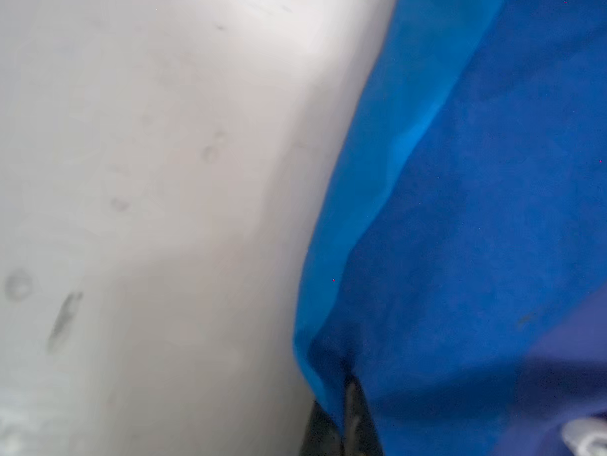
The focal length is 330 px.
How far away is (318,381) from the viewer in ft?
0.289

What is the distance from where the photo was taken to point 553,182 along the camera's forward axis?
0.090 meters

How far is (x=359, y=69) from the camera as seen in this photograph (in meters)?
0.089

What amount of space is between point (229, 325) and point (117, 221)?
3.5cm

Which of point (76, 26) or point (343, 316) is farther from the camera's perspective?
point (343, 316)

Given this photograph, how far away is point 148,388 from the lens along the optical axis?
0.086 meters

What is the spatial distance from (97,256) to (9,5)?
0.159ft

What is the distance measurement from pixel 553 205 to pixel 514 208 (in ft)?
0.046

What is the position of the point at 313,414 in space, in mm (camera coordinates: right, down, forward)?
(3, 40, 82)

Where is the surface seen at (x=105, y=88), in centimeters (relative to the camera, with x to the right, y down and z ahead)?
(-4.2, -2.8, 7.4)

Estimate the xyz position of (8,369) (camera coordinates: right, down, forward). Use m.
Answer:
(-0.058, 0.026, 0.076)

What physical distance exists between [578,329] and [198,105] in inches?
5.06

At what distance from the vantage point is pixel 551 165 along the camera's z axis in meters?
0.088

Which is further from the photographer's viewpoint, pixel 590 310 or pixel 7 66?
pixel 590 310

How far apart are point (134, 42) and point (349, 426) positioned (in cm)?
9.2

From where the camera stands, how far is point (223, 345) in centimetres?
9.0

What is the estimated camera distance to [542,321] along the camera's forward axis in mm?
99

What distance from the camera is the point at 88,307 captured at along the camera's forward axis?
0.079m

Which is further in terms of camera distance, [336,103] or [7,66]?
[336,103]

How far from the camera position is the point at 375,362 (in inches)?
3.93

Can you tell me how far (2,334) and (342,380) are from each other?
0.075 metres
